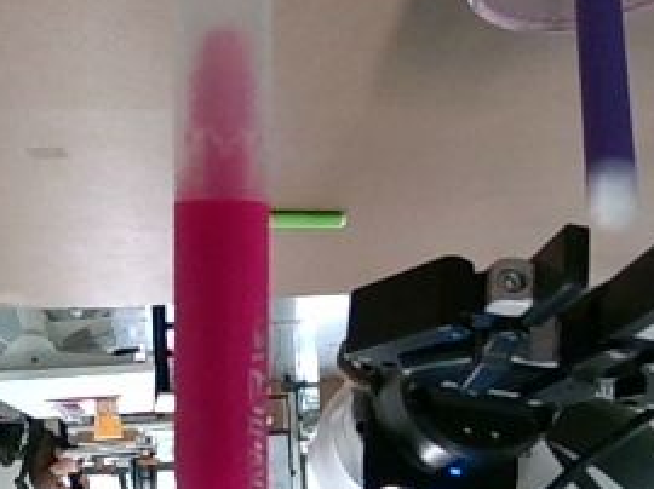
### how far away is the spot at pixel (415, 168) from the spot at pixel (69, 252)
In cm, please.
44.5 centimetres

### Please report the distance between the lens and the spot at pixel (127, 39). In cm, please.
57.1 centimetres

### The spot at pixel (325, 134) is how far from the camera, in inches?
29.6 inches

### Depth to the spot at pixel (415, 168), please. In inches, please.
33.7 inches

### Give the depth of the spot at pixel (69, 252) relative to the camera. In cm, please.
107.8 centimetres

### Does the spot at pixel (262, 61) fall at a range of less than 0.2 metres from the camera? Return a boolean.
True

